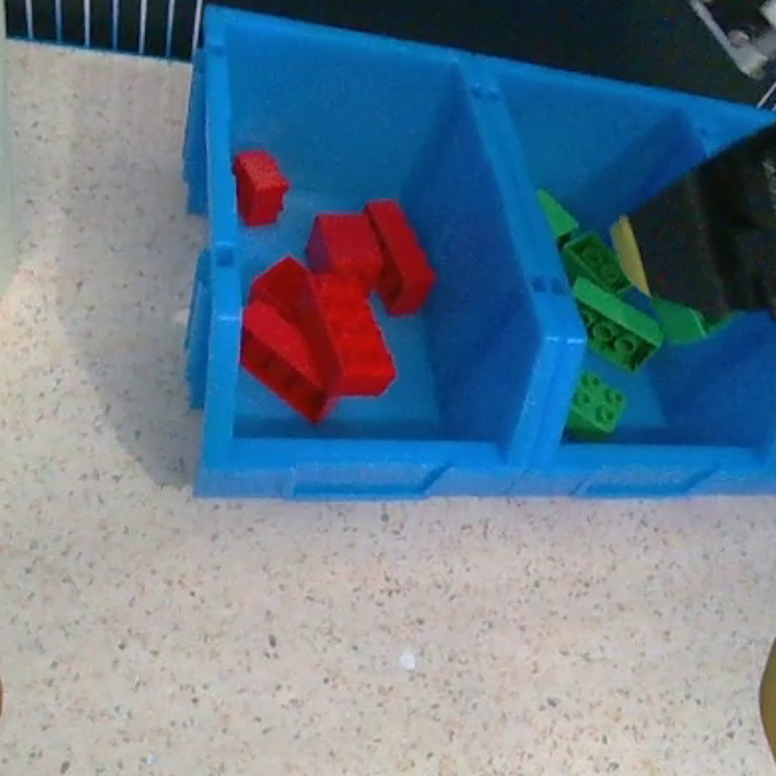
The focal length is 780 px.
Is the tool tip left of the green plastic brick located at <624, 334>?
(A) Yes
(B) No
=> A
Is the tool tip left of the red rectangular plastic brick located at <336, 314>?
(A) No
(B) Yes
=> A
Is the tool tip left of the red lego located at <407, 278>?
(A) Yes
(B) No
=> A
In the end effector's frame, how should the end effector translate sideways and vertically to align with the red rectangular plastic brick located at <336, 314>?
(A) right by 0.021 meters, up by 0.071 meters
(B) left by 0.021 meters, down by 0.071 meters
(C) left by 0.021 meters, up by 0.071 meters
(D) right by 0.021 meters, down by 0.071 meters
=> B
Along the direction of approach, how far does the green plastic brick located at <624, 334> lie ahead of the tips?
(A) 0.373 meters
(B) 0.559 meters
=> A
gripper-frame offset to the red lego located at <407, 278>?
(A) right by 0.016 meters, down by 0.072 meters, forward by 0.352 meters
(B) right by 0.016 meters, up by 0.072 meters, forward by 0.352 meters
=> A
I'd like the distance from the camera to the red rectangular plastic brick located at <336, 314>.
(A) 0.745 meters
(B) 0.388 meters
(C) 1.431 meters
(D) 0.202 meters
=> B
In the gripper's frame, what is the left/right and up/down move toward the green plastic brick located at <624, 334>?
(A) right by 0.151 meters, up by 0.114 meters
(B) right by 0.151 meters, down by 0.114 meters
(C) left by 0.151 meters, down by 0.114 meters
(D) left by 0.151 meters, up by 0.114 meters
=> B
